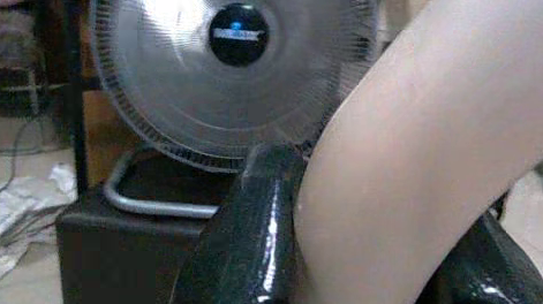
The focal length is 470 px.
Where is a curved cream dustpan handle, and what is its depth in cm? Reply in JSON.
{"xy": [468, 73], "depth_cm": 5.5}
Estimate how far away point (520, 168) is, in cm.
6.1
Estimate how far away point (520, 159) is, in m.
0.060
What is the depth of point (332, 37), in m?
0.739
